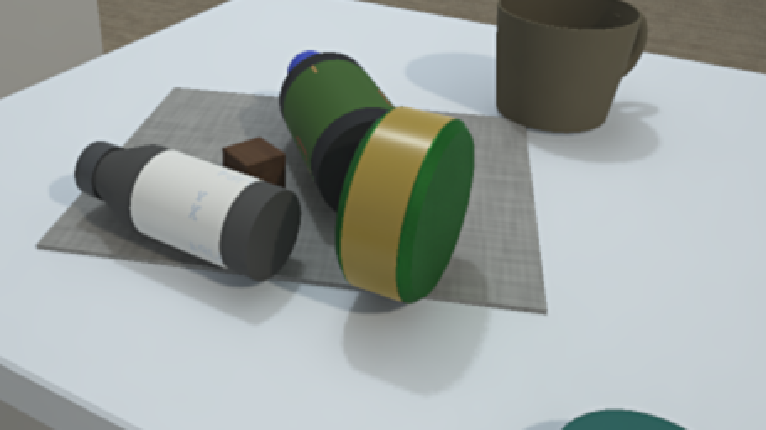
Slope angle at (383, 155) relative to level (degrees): 34 deg
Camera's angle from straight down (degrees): 58 deg
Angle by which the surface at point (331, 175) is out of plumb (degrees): 0 deg
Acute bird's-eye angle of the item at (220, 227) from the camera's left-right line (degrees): 28 deg
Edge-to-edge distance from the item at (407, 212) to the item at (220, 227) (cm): 3.5 centimetres
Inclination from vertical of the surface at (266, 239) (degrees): 0 deg
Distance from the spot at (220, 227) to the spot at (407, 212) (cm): 9.0 centimetres
